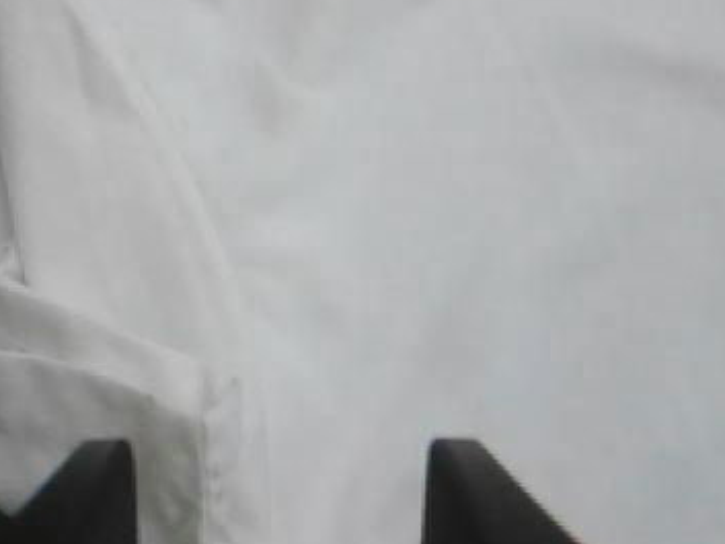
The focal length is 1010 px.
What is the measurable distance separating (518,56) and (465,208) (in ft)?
0.170

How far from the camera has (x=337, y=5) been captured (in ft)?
1.013

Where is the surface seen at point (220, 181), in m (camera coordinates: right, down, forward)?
(-0.040, -0.026, 0.285)

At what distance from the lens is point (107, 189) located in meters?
0.272

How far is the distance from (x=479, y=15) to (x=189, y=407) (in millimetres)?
153

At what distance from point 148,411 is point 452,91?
13.5 cm

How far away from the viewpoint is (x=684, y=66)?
0.321 metres

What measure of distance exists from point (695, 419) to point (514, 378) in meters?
0.052

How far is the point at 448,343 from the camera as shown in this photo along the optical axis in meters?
0.292

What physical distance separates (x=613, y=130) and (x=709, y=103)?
0.032m

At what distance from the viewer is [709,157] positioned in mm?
316

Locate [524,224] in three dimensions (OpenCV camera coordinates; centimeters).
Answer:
(4.7, -1.4, 30.3)

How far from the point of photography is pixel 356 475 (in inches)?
10.88

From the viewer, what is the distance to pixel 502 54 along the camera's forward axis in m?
0.313

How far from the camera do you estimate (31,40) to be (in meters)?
0.274

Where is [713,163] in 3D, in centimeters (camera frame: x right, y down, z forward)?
(10.5, -3.3, 31.6)

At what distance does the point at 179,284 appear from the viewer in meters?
0.275

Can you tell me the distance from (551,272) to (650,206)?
0.121ft
